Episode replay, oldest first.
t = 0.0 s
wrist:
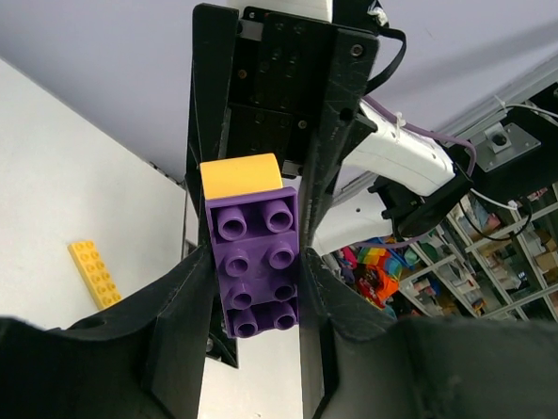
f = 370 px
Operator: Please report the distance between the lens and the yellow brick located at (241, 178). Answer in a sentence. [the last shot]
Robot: Relative to the camera, the yellow brick located at (241, 178) sits at a depth of 14.3 centimeters.
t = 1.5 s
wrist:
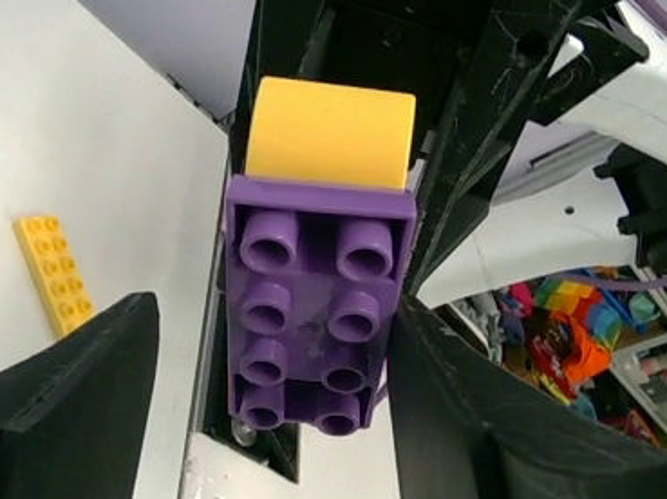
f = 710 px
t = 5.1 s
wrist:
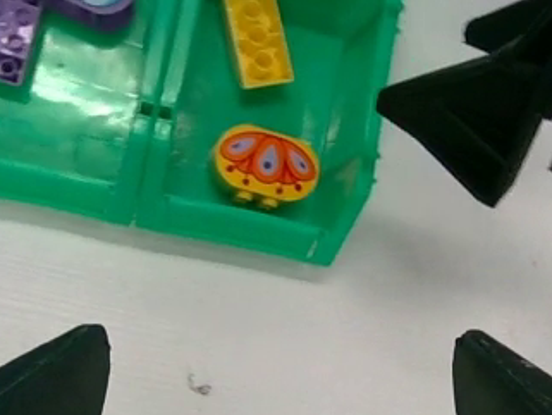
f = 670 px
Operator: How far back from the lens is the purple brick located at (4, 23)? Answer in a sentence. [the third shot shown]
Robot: The purple brick located at (4, 23) lies at roughly 39.1 centimeters from the camera.
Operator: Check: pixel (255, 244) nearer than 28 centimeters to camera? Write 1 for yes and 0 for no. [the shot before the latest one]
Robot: 1
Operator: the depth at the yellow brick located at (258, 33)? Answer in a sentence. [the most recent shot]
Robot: The camera is separated from the yellow brick located at (258, 33) by 41.8 centimeters.
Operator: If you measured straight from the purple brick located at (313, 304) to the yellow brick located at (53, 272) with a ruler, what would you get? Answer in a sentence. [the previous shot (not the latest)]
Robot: The direct distance between the purple brick located at (313, 304) and the yellow brick located at (53, 272) works out to 38.9 centimeters.
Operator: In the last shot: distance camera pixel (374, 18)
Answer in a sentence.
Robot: Pixel (374, 18) sits 39.5 centimeters from the camera.
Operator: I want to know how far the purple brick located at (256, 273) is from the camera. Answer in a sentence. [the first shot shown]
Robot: The purple brick located at (256, 273) lies at roughly 13.3 centimeters from the camera.
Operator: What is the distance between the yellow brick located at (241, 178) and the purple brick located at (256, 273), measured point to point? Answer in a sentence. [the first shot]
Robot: The direct distance between the yellow brick located at (241, 178) and the purple brick located at (256, 273) works out to 3.7 centimeters.
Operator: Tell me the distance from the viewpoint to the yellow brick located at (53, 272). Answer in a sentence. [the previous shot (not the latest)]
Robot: Measured from the camera, the yellow brick located at (53, 272) is 47.2 centimeters away.
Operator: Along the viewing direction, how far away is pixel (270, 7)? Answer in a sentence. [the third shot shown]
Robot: Along the camera's viewing axis, pixel (270, 7) is 42.1 centimeters out.
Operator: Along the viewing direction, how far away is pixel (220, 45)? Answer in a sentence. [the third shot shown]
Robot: Pixel (220, 45) appears at a camera distance of 43.6 centimeters.
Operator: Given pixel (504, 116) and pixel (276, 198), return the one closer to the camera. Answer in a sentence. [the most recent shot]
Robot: Depth-wise, of pixel (504, 116) and pixel (276, 198), the nearer is pixel (504, 116).
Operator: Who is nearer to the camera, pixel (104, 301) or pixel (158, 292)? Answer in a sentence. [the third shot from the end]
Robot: Comparing how far pixel (104, 301) and pixel (158, 292) are from the camera, the nearer is pixel (158, 292).
